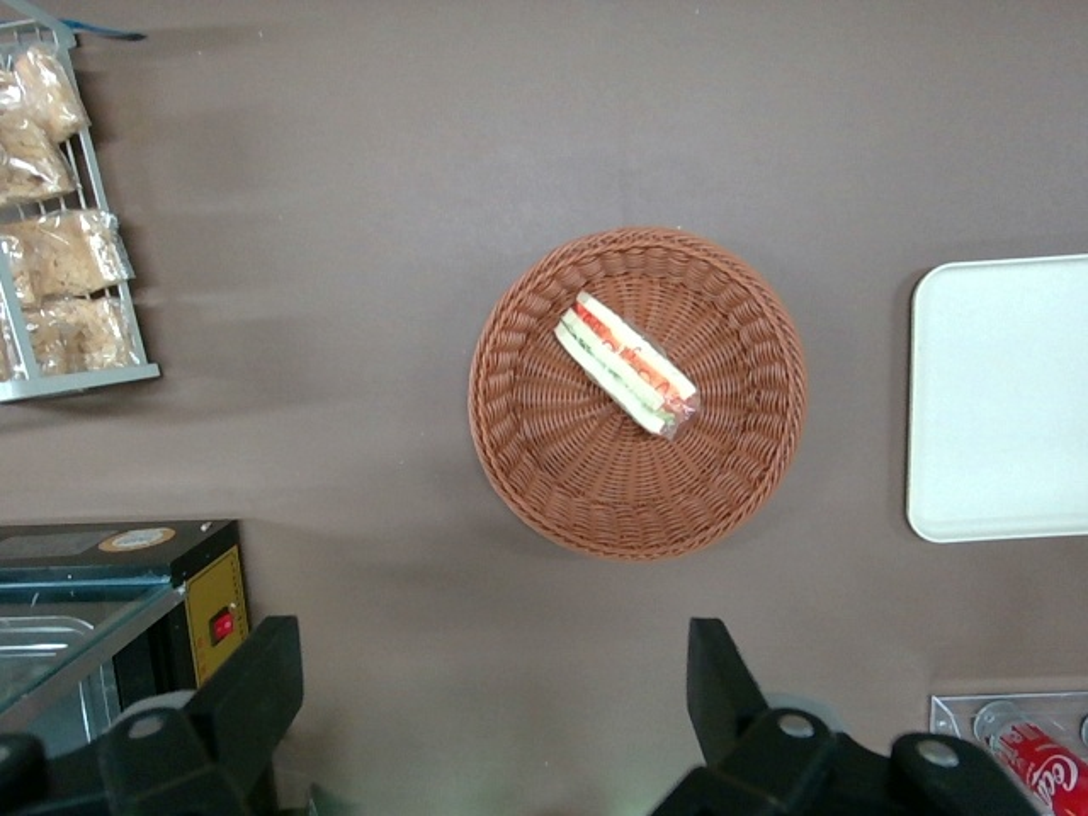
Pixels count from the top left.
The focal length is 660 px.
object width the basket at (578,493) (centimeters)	28.9
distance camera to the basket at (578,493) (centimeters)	63.0
